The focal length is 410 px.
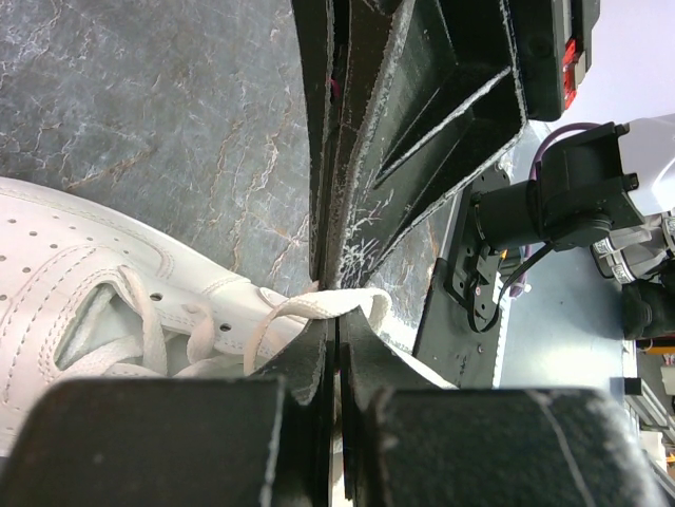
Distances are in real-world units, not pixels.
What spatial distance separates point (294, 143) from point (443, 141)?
7.17 inches

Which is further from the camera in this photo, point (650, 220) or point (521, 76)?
point (650, 220)

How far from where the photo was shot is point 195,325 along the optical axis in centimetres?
13.9

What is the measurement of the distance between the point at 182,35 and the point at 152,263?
165mm

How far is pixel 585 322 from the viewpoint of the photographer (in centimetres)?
61.3

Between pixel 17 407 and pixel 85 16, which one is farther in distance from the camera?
pixel 85 16

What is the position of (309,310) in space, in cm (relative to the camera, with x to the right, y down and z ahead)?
(-1.0, 1.5, 11.7)

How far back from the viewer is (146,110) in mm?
222

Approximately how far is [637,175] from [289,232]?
0.859ft

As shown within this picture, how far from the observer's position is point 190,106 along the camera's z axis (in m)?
0.240

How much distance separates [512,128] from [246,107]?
191mm

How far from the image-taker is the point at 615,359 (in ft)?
2.220

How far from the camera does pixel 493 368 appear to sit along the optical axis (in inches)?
15.99

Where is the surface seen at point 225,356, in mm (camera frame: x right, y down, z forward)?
(-39, 34, 137)

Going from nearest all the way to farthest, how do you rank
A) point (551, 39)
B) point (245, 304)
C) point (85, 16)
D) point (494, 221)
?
point (551, 39)
point (245, 304)
point (85, 16)
point (494, 221)

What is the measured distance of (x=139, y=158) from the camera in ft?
0.705

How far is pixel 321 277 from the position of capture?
12.1cm

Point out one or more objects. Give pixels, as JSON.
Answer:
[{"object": "flat white lace", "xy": [317, 304]}]
